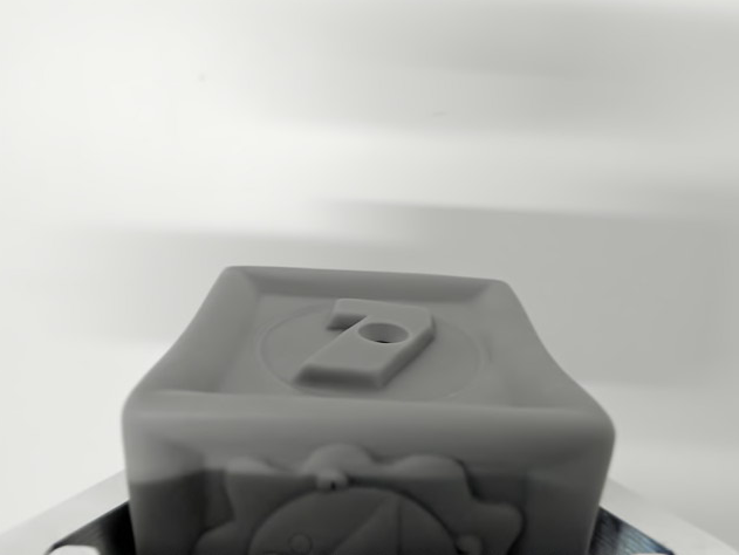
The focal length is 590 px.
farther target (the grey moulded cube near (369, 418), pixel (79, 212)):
Pixel (79, 212)
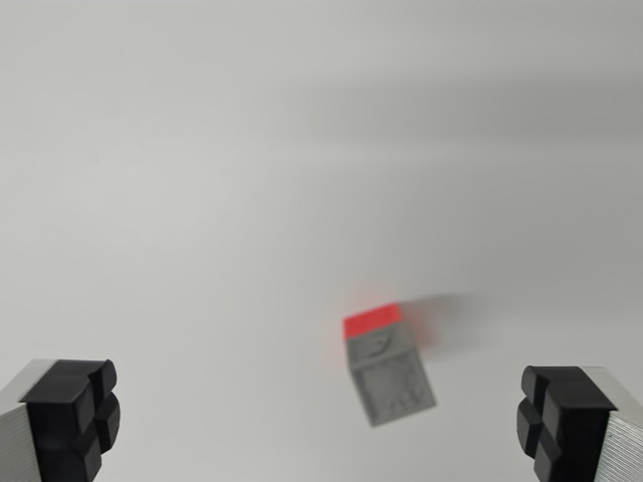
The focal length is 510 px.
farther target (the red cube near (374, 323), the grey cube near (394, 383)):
The red cube
